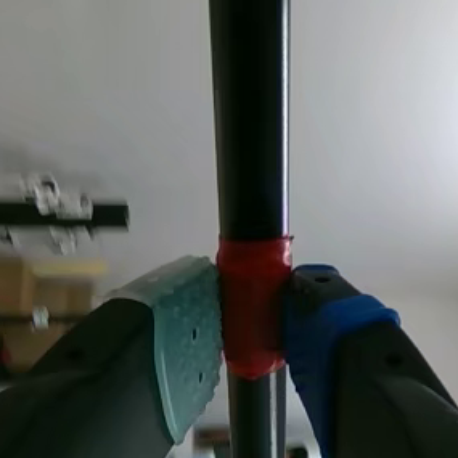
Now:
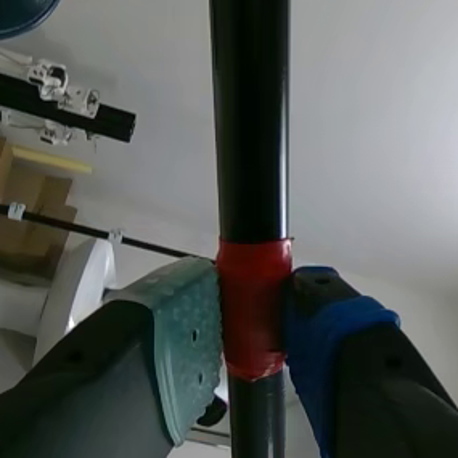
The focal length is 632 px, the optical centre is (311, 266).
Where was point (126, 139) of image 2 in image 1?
[124, 227]
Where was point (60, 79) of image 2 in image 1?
[51, 191]
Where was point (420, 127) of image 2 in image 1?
[386, 139]
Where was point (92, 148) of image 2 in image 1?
[98, 247]
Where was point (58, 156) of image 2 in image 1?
[74, 265]
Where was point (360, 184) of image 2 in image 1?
[352, 209]
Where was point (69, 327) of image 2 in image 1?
hidden
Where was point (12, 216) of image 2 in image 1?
[38, 322]
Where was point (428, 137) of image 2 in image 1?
[397, 146]
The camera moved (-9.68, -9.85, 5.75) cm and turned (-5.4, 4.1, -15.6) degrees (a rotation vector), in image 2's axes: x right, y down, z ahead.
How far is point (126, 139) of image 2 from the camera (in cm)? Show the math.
Match in image 1: (124, 227)
Lens distortion: small
With the camera's turn undone = (124, 227) rotated by (5.4, -4.1, 15.6) degrees = (98, 108)
Disparity in y = 108 - 139 = -31 px
Pixels from centre = 108 - 266 = -158 px
Depth = (focal length * move down - pixels from centre * move ahead) / disparity = (632 * (-9.85) - (-158) * 5.75) / (-31) = (-6225.2 - (-908.5)) / (-31) = -5316.7 / (-31) = 171.5 cm
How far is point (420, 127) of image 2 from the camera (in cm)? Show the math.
Match in image 1: (386, 139)
Lens distortion: small
With the camera's turn undone = (386, 139) rotated by (5.4, -4.1, 15.6) degrees = (382, 97)
Disparity in x = 382 - 420 = -38 px
Pixels from centre = 382 - 311 = 71 px
Depth = (focal length * move right - pixels from centre * move ahead) / disparity = (632 * (-9.68) - 71 * 5.75) / (-38) = (-6117.76 - 408.25) / (-38) = -6526.01 / (-38) = 171.7 cm
